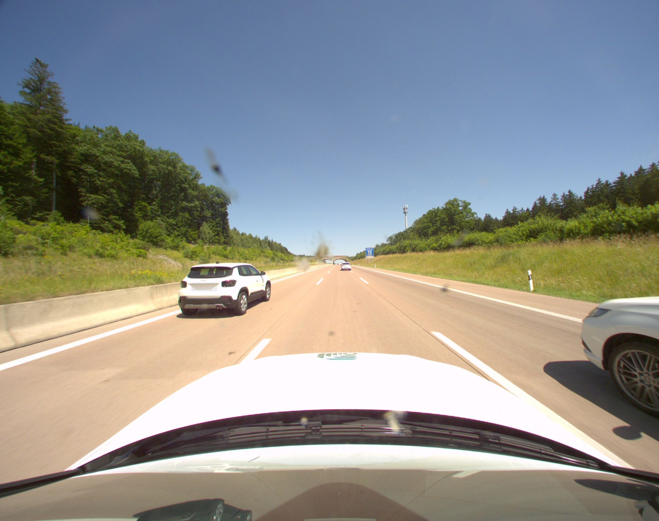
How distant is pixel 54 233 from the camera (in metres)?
32.6

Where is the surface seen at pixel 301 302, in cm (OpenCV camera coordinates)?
(-124, 162, 941)

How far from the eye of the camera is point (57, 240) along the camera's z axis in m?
32.9

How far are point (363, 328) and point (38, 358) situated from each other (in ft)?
18.7

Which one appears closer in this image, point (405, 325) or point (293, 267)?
point (405, 325)

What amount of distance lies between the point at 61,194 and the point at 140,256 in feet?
107

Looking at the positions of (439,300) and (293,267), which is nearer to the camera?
(439,300)

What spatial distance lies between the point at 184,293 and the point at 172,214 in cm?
8357

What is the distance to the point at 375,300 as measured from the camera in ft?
31.5

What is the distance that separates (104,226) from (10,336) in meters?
66.1

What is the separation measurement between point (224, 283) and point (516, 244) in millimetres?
26028

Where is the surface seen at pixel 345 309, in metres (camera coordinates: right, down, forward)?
(0.36, 1.58, 7.87)

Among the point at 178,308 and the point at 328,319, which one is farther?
the point at 328,319

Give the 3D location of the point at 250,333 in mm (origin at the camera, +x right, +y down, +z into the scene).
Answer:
(-1750, 1548, 5178)

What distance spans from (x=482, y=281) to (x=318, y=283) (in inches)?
441

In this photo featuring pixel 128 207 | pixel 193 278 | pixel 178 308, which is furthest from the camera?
pixel 128 207

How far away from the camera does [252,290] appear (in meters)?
8.15

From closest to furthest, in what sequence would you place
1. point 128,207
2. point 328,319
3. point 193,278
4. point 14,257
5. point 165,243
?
point 193,278 < point 328,319 < point 14,257 < point 165,243 < point 128,207

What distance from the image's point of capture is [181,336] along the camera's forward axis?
5170 mm

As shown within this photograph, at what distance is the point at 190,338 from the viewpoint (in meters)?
5.02

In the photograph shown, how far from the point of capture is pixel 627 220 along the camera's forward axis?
57.2ft

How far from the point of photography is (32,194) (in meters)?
43.1

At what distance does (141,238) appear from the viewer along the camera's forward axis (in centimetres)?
5363
